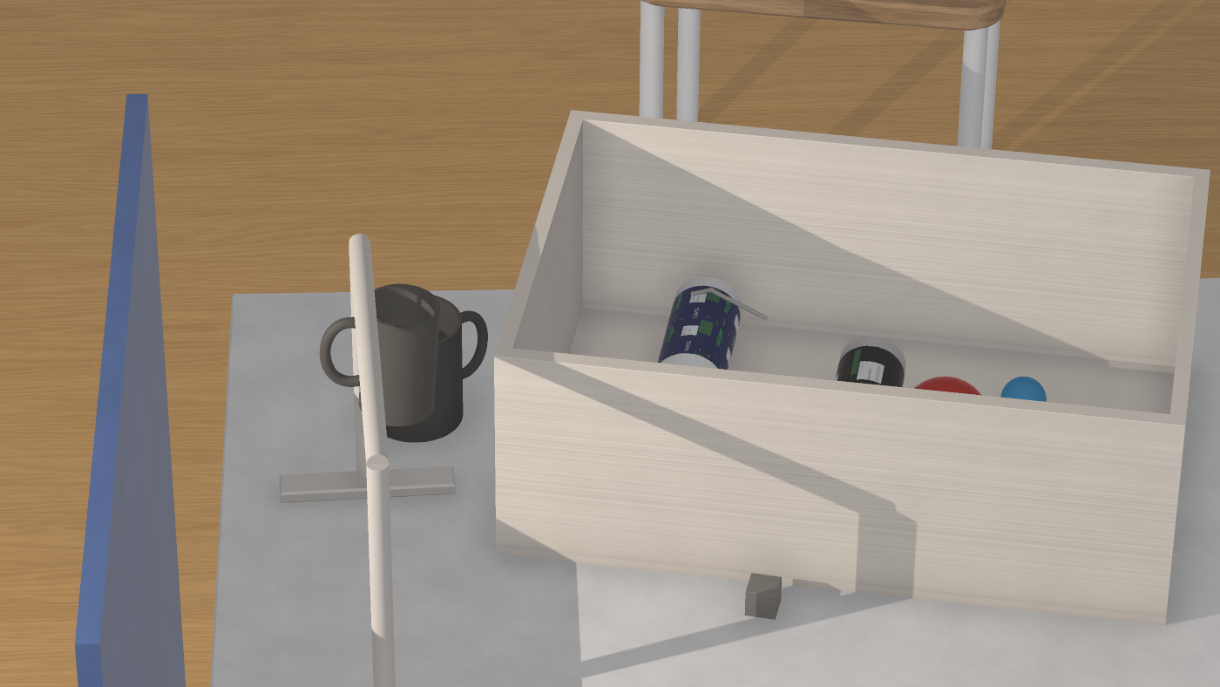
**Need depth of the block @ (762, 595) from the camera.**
Approximately 3.95 meters.

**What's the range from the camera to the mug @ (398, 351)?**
3.89 meters.

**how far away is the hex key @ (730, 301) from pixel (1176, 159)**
Just about 1.67 meters.

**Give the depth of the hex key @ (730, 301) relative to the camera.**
Maybe 4.23 meters.

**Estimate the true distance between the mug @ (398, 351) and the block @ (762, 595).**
The distance is about 0.39 meters.

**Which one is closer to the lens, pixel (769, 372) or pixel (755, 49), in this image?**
Should be pixel (769, 372).

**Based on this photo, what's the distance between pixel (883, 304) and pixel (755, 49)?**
Roughly 1.73 meters in a straight line.

